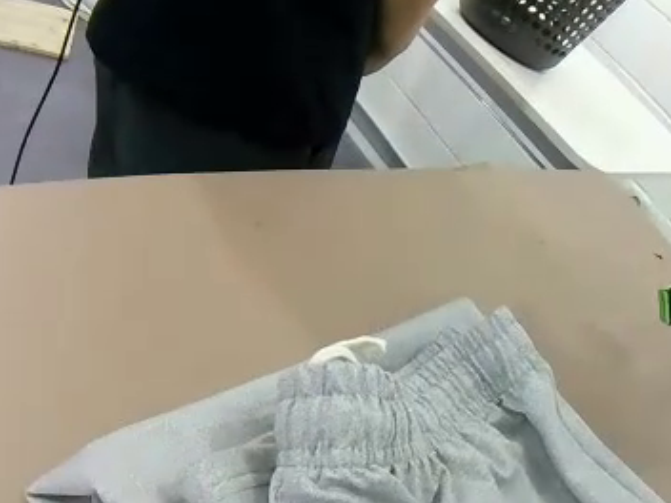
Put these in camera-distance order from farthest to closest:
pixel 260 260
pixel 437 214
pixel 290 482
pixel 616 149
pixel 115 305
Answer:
1. pixel 616 149
2. pixel 437 214
3. pixel 260 260
4. pixel 115 305
5. pixel 290 482

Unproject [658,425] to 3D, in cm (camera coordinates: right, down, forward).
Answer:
(25.0, 13.3, 48.1)

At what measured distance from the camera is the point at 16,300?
295 mm

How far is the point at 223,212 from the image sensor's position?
40.7cm

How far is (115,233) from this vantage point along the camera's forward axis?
1.158ft

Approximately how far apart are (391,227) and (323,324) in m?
0.124

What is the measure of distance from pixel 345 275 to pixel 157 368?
150mm

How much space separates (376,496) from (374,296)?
178 millimetres

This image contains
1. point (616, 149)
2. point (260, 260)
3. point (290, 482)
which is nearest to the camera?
point (290, 482)

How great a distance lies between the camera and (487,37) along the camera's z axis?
99.1 centimetres

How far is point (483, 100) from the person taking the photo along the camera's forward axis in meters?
2.076

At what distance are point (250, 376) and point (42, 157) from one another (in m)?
1.335

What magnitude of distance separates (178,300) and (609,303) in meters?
0.395

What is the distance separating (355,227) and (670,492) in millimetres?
293

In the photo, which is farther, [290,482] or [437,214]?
[437,214]

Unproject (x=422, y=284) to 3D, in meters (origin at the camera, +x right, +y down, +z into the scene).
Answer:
(0.057, 0.022, 0.454)

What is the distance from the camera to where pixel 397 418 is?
290 millimetres

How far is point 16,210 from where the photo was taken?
13.01 inches

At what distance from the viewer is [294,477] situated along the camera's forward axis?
25.3 cm

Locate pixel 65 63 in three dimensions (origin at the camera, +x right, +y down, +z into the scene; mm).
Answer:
(-738, -518, 1743)

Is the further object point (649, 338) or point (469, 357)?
point (649, 338)

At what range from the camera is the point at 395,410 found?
0.961 feet

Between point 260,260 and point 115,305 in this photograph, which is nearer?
point 115,305
